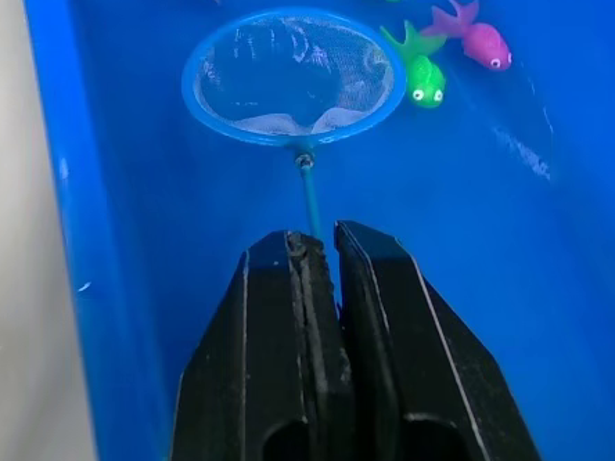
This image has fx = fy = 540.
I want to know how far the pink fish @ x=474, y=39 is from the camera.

Somewhere near 21.6 cm.

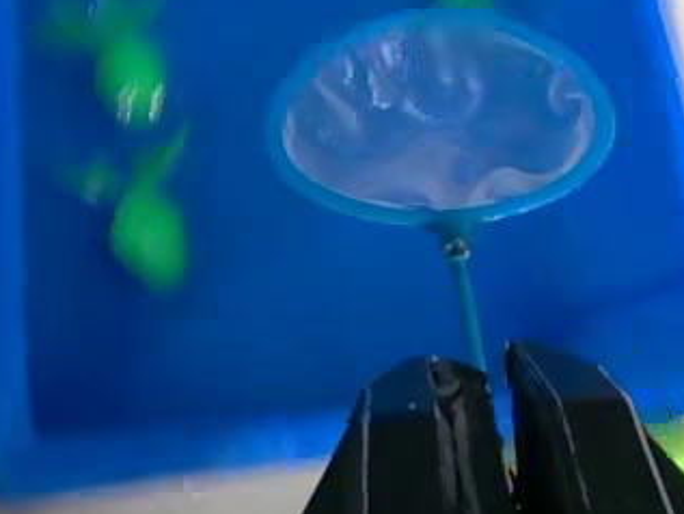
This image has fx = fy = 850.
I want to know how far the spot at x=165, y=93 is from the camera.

Somewhere near 23.1 cm.

